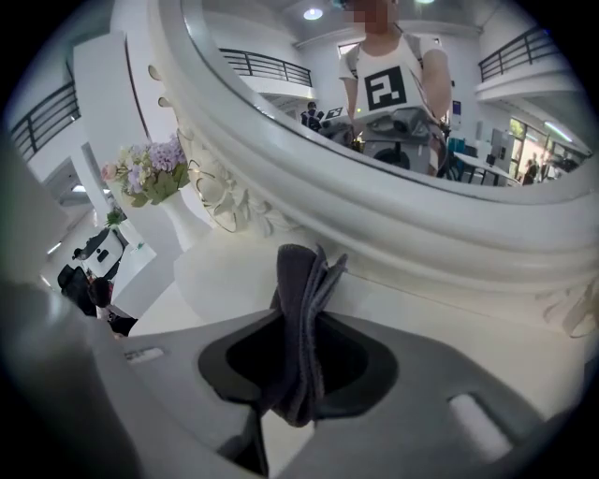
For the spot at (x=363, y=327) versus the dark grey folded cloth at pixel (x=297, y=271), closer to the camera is the spot at (x=363, y=327).
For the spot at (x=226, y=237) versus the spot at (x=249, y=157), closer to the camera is the spot at (x=249, y=157).
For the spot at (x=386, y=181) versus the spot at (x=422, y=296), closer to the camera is the spot at (x=386, y=181).
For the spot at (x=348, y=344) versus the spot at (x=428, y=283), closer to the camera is the spot at (x=348, y=344).
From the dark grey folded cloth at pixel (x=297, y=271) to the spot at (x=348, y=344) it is 6.2cm.
